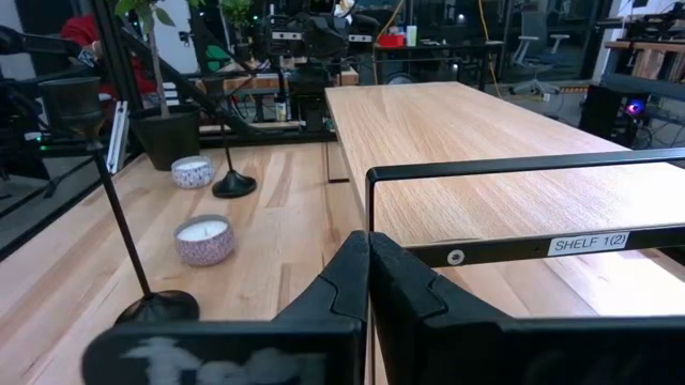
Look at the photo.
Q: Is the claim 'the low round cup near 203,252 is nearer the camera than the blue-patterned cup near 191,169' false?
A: No
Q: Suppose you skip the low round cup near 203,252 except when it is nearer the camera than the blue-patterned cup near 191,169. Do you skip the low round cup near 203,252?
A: No
